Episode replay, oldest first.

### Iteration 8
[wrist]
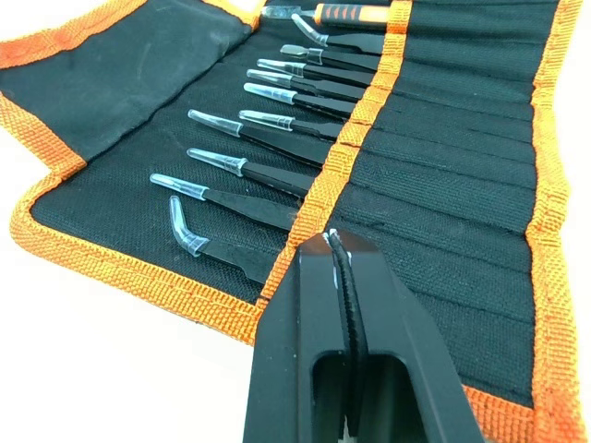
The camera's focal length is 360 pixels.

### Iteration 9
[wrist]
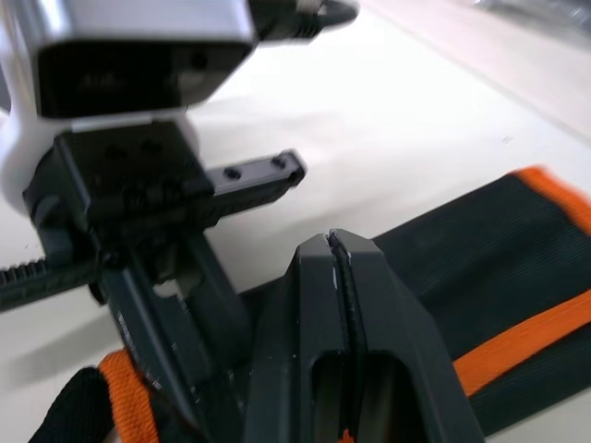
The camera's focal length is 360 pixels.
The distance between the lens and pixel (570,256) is 153 mm.
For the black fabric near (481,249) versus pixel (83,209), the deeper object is the black fabric near (481,249).
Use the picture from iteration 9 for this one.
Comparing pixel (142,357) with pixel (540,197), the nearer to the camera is pixel (142,357).
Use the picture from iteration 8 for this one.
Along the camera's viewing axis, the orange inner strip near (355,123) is 141 mm out.
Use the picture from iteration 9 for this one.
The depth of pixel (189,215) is 113 mm.
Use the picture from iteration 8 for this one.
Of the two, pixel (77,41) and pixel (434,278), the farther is pixel (77,41).
